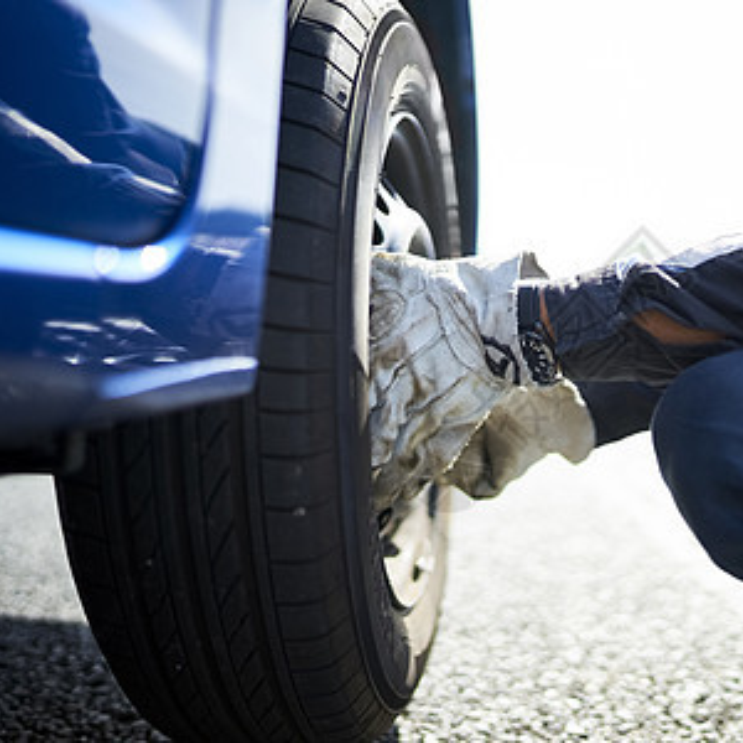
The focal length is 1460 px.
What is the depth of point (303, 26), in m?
0.891
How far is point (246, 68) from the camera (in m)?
0.765
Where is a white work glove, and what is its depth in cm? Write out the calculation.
Location: (437, 360)
Edge pixels: (390, 504), (469, 258)
Size in pixels = sqrt((469 - 390)^2 + (504 - 258)^2) = 258 px
Real size ≈ 17.8 cm
Distance = focal length * real size / size in pixels = 1460 * 17.8 / 258 = 100.7 cm
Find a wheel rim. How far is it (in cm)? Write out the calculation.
Location: (407, 236)
Edge pixels: (402, 112), (412, 642)
Size in pixels = sqrt((412 - 402)^2 + (642 - 112)^2) = 530 px
Real size ≈ 42.0 cm
Distance = focal length * real size / size in pixels = 1460 * 42.0 / 530 = 115.7 cm
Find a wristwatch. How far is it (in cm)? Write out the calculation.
Location: (536, 338)
Edge pixels: (521, 283), (548, 385)
Size in pixels = sqrt((548 - 521)^2 + (385 - 283)^2) = 106 px
Real size ≈ 7.2 cm
Distance = focal length * real size / size in pixels = 1460 * 7.2 / 106 = 99.2 cm
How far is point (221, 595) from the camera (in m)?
0.894
